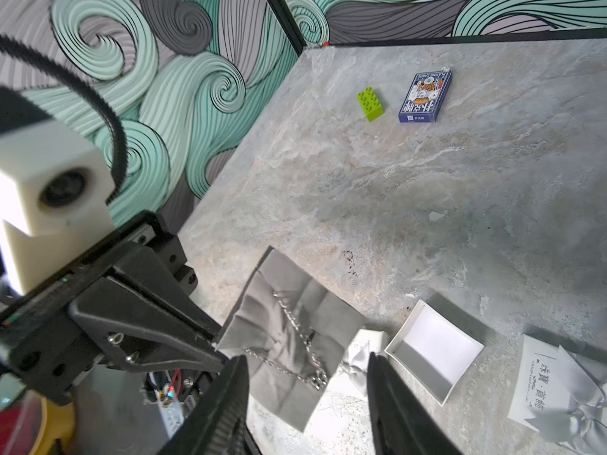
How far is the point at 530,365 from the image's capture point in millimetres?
263

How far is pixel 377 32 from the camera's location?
0.601 meters

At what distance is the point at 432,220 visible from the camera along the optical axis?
370 millimetres

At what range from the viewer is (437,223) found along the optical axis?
364 mm

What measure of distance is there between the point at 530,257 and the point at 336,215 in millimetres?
262

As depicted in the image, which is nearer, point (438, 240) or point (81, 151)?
point (81, 151)

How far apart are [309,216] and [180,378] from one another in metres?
0.354

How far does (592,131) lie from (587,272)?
6.84 inches

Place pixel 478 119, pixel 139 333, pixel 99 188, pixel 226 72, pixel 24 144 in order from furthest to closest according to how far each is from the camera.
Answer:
pixel 226 72 → pixel 478 119 → pixel 139 333 → pixel 99 188 → pixel 24 144

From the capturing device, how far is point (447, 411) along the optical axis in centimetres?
27.8

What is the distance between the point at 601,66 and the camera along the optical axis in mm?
342

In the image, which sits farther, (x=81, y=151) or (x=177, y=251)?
(x=177, y=251)

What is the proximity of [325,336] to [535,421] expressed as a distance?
0.863ft

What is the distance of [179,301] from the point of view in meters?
0.143

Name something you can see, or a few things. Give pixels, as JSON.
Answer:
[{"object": "necklace", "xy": [301, 338]}]

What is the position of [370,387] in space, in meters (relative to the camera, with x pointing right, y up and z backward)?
(0.024, -0.054, -0.093)

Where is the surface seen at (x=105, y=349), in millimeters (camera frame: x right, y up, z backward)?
(-116, -66, -149)

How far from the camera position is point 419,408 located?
2.79 inches
